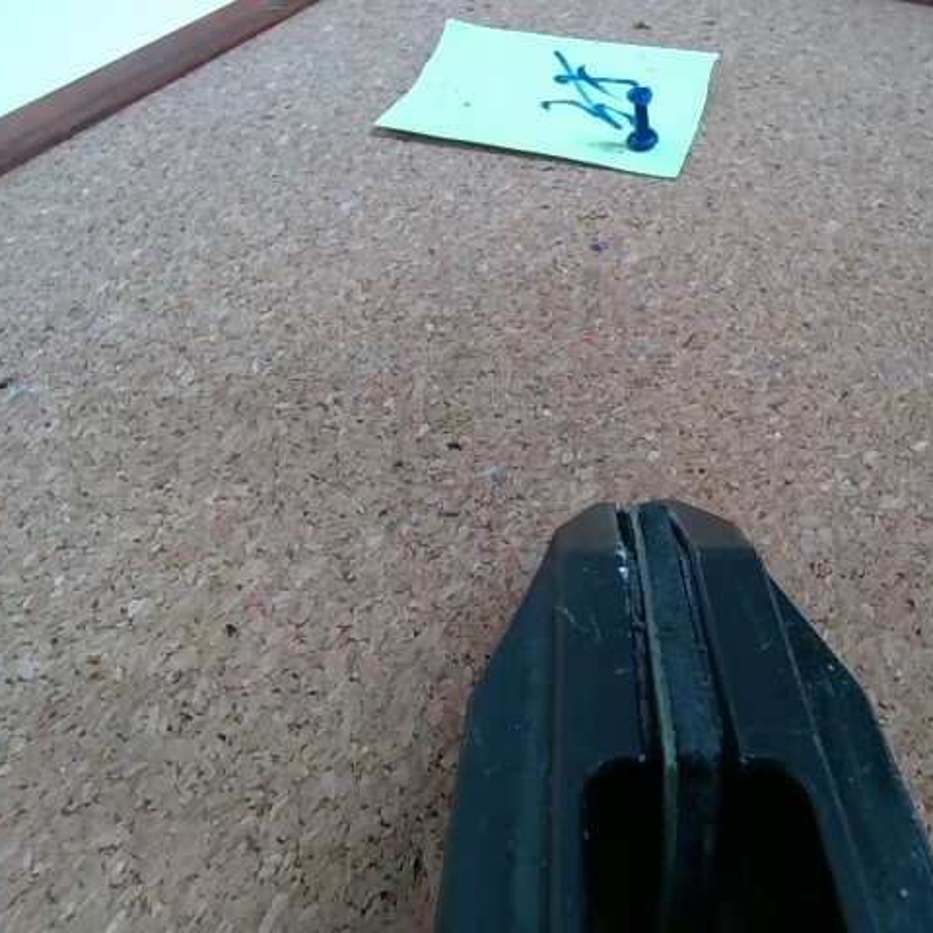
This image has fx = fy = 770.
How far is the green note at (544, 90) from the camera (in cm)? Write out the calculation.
Physical size ≈ 7.5 cm
Opposite edges: (422, 69), (700, 117)
Size in pixels = √((700 - 422)² + (117 - 69)²) = 282 px
Distance from the camera = focal length × physical size / size in pixels = 770 × 7.5 / 282 = 20.5 cm
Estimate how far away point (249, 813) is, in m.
0.086
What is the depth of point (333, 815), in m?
0.086
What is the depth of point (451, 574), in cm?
10.6
